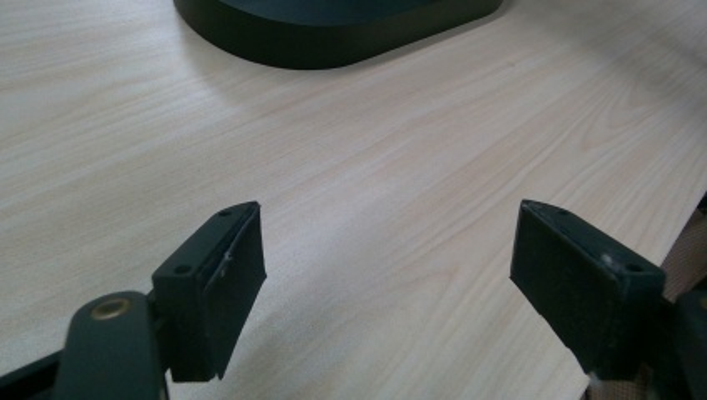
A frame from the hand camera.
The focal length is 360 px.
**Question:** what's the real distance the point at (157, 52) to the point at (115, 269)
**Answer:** 12.5 centimeters.

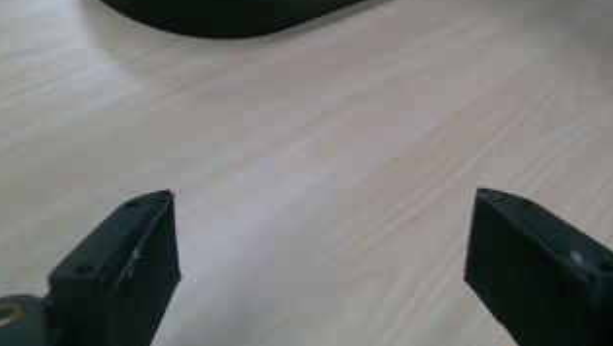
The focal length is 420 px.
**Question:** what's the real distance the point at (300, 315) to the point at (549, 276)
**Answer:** 9.3 centimeters.

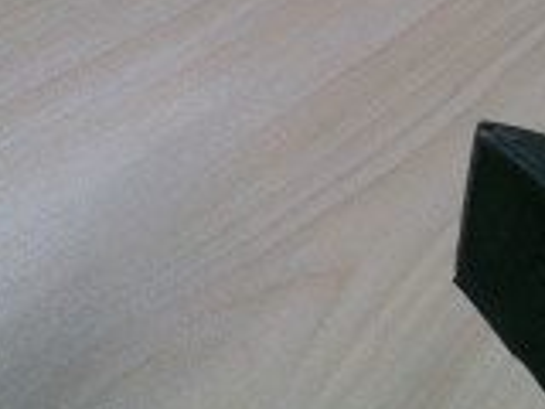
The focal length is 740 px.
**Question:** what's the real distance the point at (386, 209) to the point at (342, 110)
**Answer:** 2.8 centimeters.

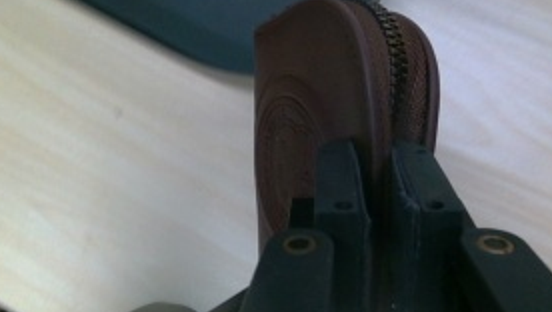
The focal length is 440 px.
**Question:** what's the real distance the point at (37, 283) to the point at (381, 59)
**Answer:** 28.4 centimeters.

